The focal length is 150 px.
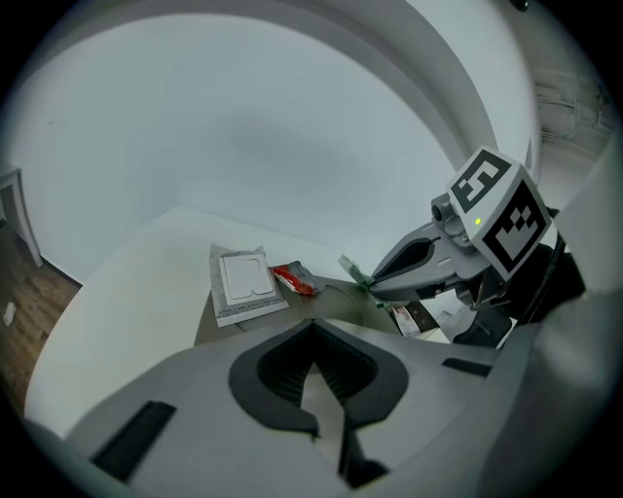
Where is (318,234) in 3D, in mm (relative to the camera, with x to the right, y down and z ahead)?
(23, -48, 497)

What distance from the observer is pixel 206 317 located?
0.097 m

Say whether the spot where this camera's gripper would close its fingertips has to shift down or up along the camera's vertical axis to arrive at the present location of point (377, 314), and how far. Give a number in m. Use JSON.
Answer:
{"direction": "down", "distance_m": 0.044}

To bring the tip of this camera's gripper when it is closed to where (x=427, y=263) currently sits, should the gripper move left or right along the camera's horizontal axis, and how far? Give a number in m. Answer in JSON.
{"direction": "right", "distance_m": 0.105}

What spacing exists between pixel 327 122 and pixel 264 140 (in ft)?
0.563

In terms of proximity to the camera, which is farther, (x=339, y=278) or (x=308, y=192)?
(x=308, y=192)

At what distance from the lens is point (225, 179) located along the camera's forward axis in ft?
1.094

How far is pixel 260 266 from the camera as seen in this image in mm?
151

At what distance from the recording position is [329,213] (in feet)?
1.517

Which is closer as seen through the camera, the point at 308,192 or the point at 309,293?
the point at 309,293

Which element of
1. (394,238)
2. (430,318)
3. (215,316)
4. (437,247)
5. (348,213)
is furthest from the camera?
(394,238)

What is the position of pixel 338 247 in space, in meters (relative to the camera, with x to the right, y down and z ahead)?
(0.098, -0.005, 0.546)

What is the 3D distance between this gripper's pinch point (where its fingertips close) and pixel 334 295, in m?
0.091

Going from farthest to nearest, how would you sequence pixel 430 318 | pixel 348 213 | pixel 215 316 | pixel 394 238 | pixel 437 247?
pixel 394 238 > pixel 348 213 > pixel 430 318 > pixel 437 247 > pixel 215 316

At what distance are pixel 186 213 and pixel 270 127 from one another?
0.303m

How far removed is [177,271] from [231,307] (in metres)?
0.155

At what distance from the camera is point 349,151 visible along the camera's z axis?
36.9 centimetres

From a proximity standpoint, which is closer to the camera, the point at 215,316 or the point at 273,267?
the point at 215,316

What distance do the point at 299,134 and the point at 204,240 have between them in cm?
33.9

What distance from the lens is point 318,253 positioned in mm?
436

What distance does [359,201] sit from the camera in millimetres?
465

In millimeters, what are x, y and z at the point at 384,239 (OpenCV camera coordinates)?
(310, -39, 587)

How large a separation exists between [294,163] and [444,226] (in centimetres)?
36.3

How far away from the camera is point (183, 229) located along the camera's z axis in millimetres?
259

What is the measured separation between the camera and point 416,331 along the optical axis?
0.907ft

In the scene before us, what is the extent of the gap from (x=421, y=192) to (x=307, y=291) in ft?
2.070

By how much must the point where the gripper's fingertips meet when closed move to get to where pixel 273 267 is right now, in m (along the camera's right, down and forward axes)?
(-0.051, -0.032, 0.049)
